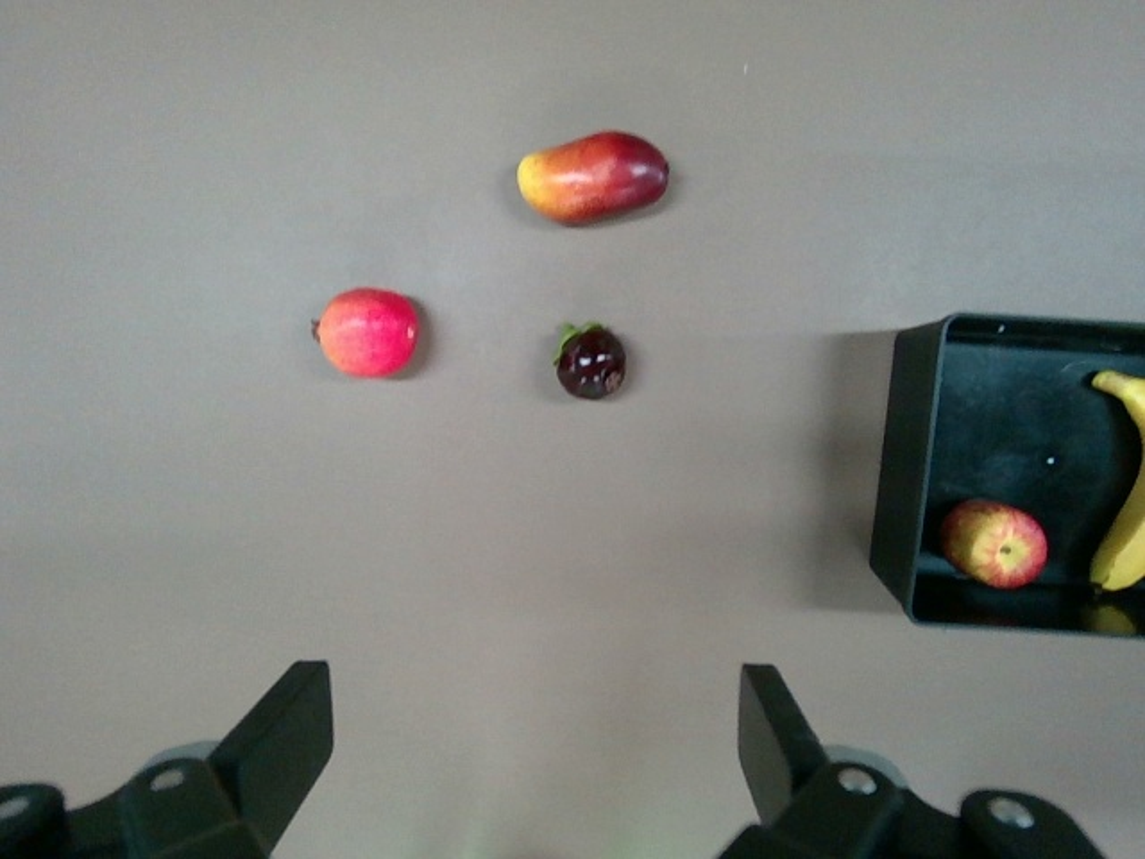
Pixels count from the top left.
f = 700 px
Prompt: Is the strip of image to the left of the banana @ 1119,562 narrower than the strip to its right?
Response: No.

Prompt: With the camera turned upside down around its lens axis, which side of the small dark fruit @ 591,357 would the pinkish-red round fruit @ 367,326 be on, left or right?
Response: Right.

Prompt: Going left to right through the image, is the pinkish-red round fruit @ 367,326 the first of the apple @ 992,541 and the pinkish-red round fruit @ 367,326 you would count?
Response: Yes.

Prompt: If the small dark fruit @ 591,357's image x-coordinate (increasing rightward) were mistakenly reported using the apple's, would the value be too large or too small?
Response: Too large.

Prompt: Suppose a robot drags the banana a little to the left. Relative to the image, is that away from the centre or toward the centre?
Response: Toward the centre.

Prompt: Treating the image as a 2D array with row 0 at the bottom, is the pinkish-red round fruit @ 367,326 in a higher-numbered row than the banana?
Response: Yes.

